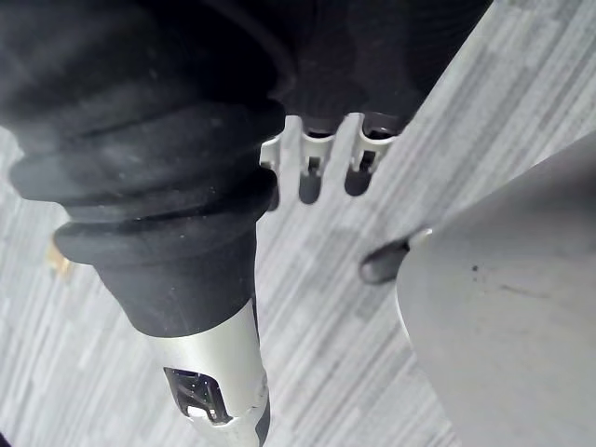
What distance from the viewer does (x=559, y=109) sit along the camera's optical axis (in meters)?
0.481

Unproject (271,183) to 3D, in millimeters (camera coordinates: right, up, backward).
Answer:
(-6, 13, -72)

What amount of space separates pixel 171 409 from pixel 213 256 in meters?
0.846

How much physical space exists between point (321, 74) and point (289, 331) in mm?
614

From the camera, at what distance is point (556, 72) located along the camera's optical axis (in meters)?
0.481

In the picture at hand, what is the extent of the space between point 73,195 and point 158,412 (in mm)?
884

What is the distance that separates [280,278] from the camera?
2.061 feet

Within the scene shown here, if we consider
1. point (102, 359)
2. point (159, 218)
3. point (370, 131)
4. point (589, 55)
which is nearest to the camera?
point (159, 218)

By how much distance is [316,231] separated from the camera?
0.601 m

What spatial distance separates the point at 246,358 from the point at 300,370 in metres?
0.601

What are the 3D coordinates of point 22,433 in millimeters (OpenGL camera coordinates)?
(-962, -707, -949)

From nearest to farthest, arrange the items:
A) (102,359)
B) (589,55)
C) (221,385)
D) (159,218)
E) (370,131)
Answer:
(159,218)
(221,385)
(370,131)
(589,55)
(102,359)

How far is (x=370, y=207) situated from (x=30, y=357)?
3.898 ft

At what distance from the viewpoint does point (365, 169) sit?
0.153 meters

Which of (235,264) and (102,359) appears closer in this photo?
(235,264)

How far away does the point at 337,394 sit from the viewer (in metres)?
0.597

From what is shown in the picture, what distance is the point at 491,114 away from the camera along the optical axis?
0.510m

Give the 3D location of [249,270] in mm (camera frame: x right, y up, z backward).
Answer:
(-12, -10, -74)

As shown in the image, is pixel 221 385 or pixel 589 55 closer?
pixel 221 385

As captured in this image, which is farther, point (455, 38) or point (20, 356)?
point (20, 356)

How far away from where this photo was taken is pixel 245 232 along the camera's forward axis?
0.213ft

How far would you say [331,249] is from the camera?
59.2 centimetres

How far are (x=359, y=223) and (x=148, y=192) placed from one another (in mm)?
544
